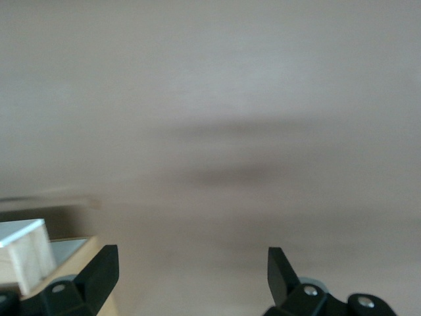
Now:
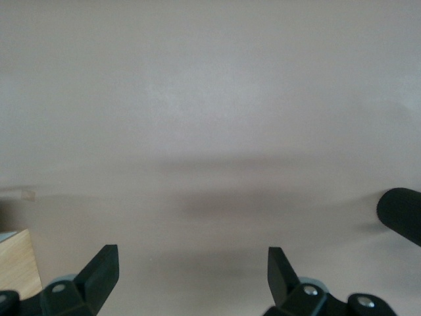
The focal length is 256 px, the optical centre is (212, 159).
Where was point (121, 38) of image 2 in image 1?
[188, 36]
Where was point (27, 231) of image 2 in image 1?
[96, 238]
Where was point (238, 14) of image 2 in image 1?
[325, 0]
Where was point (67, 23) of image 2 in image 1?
[130, 22]
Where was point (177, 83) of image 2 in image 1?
[251, 85]
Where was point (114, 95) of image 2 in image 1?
[181, 100]
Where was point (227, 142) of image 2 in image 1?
[305, 150]
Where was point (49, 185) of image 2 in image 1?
[116, 194]
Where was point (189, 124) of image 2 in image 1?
[262, 131]
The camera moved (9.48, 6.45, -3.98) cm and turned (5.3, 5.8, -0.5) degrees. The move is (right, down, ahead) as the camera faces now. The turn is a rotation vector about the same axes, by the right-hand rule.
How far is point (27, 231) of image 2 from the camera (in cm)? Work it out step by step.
Match in image 1: (96, 238)
Lens distortion: small
With the camera's turn undone = (96, 238) rotated by (-5.3, -5.8, 0.5) degrees = (57, 269)
Parallax in y = 269 - 231 = 38 px
Pixels from centre = 269 - 159 = 110 px
Depth = (focal length · move down - pixels from centre · move ahead) / parallax = (256 · 6.45 - 110 · (-3.98)) / 38 = (1651.2 - (-437.8)) / 38 = 2089 / 38 = 55.0 cm
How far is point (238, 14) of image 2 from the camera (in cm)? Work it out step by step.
Match in image 1: (325, 0)
Lens distortion: small
With the camera's turn undone = (325, 0) rotated by (-5.3, -5.8, 0.5) degrees = (292, 37)
Parallax in x = 292 - 238 = 54 px
Pixels from centre = 292 - 212 = 80 px
Depth = (focal length · move right - pixels from centre · move ahead) / parallax = (256 · 9.48 - 80 · (-3.98)) / 54 = (2426.88 - (-318.4)) / 54 = 2745.28 / 54 = 50.8 cm
